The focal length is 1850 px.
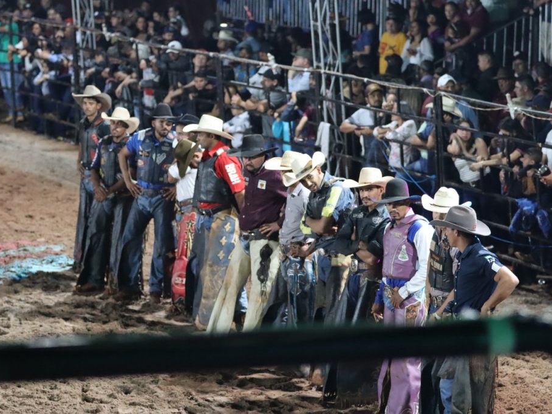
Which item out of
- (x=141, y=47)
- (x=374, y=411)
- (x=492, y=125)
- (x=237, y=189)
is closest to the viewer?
(x=374, y=411)

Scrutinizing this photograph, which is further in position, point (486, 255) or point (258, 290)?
point (258, 290)

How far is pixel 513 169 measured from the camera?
61.6 ft

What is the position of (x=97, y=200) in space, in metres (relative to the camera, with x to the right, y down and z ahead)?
(-1.96, -0.08, 20.33)

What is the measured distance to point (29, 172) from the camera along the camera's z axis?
1205 inches

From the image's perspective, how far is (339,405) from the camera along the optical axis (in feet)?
46.2

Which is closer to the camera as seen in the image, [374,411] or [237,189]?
[374,411]

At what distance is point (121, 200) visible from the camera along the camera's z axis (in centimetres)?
2017

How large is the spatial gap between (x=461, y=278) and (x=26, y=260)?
37.9 ft

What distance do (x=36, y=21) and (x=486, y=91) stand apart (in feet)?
43.5

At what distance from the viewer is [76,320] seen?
1850cm

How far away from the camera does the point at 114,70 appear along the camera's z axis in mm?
31659

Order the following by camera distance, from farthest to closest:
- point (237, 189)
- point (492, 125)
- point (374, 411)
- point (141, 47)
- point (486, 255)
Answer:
1. point (141, 47)
2. point (492, 125)
3. point (237, 189)
4. point (374, 411)
5. point (486, 255)

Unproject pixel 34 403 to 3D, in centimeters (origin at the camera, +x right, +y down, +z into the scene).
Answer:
(-184, 150, 1415)

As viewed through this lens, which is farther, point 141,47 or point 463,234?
point 141,47

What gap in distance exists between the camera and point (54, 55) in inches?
1326

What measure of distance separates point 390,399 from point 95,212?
26.6 ft

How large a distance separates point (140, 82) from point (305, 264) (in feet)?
47.7

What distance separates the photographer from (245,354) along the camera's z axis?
1.93 m

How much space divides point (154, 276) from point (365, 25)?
32.1ft

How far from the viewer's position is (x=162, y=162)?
18985 millimetres

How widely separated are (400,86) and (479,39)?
17.8 feet

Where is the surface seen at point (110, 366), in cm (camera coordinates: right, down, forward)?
(-17, 16, 188)
